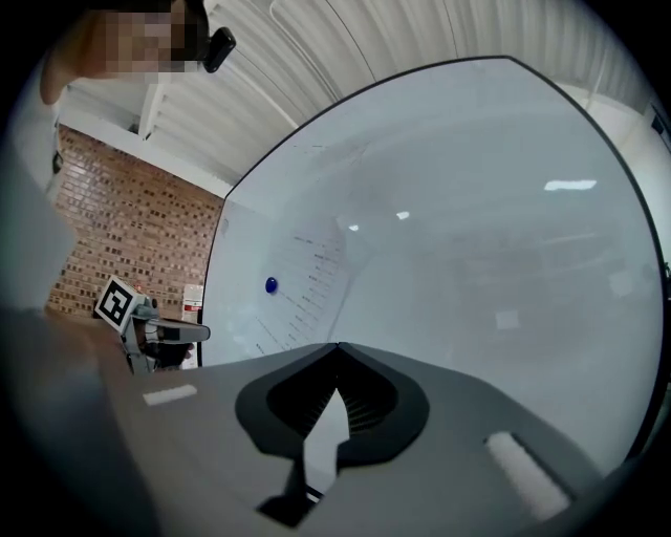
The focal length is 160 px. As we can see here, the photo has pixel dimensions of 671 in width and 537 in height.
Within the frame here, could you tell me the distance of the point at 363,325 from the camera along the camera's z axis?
0.565 feet

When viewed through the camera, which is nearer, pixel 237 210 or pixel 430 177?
pixel 430 177

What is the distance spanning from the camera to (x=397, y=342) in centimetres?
14.9

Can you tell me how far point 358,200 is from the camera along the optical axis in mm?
209

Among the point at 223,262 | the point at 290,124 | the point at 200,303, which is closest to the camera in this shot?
the point at 223,262

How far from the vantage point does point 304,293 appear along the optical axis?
23.0cm

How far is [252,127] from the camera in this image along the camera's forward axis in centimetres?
108.7

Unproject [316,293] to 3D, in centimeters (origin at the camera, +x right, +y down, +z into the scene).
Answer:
(-2.9, 3.8, 21.8)

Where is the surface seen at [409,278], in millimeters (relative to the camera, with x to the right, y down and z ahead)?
(75, 13, 156)

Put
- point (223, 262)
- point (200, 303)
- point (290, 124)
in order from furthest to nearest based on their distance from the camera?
point (200, 303) > point (290, 124) > point (223, 262)

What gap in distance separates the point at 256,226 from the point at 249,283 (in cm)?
14.4

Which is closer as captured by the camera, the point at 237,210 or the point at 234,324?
the point at 234,324

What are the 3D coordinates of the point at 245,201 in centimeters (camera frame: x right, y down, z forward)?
(-29.6, -20.8, 45.5)

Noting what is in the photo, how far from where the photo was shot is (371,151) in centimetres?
21.4

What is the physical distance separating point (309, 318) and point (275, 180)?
0.35 m

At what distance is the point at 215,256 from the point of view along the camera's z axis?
53.5 cm

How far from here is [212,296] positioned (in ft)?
1.57

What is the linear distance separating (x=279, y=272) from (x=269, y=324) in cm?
9.6

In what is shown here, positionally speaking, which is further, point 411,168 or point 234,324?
point 234,324

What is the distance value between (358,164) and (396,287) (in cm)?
19.5

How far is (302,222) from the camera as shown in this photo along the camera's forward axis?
0.26 meters

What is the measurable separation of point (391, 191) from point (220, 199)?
2.07 m

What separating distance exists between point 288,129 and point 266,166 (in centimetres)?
120.0
